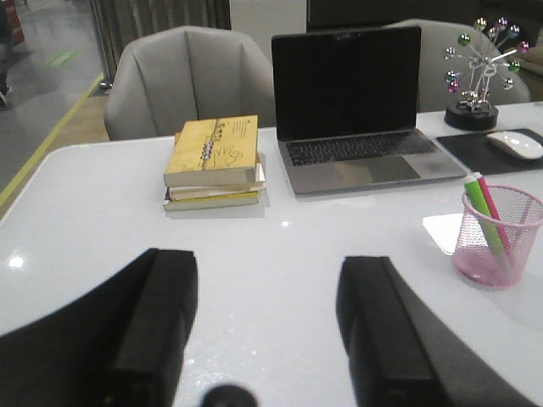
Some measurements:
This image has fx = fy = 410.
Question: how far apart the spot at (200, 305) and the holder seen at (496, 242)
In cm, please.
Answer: My estimate is 34.8 centimetres.

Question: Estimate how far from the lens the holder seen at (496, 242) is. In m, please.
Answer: The depth is 0.470 metres.

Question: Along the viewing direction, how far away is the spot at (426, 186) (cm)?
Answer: That's 70.9 centimetres.

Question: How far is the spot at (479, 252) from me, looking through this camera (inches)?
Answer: The camera is 19.4 inches from the spot at (479, 252).

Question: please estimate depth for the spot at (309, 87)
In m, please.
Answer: I'd estimate 0.835 metres.

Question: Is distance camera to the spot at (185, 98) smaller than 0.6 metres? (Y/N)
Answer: N.

